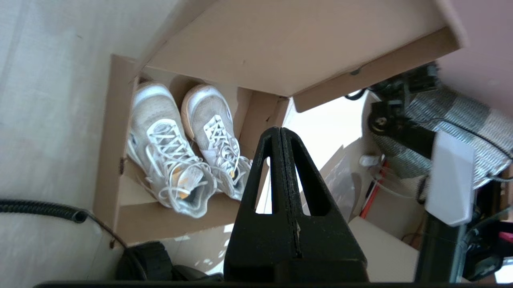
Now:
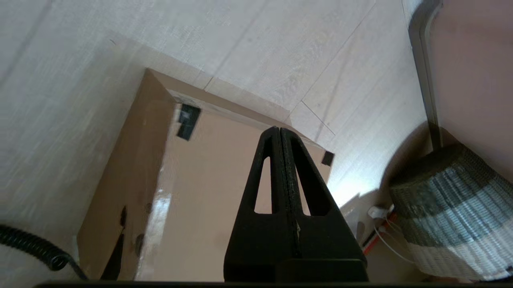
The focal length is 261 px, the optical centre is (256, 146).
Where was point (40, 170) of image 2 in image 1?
[48, 153]
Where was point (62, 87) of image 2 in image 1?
[48, 80]
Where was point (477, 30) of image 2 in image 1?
out of view
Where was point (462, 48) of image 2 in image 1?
out of view
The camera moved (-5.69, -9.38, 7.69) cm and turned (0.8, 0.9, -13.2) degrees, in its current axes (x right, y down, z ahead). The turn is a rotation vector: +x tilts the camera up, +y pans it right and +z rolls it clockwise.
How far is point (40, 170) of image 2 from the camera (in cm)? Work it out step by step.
Same point in image 1: (48, 153)
Lens distortion: small
Without the rotation = (48, 153) rotated by (-0.8, -0.9, 13.2) degrees = (45, 108)
Shift in y = 108 - 170 = -62 px
Pixels from centre = 108 - 146 = -38 px
Depth = (focal length * move down - pixels from centre * move ahead) / shift = (261 * (-9.38) - (-38) * 7.69) / (-62) = (-2448.18 - (-292.22)) / (-62) = -2155.96 / (-62) = 34.8 cm
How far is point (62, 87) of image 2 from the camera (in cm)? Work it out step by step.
Same point in image 1: (48, 80)
Lens distortion: small
Without the rotation = (48, 80) rotated by (-0.8, -0.9, 13.2) degrees = (63, 37)
Shift in y = 37 - 87 = -50 px
Pixels from centre = 37 - 146 = -109 px
Depth = (focal length * move down - pixels from centre * move ahead) / shift = (261 * (-9.38) - (-109) * 7.69) / (-50) = (-2448.18 - (-838.21)) / (-50) = -1609.97 / (-50) = 32.2 cm
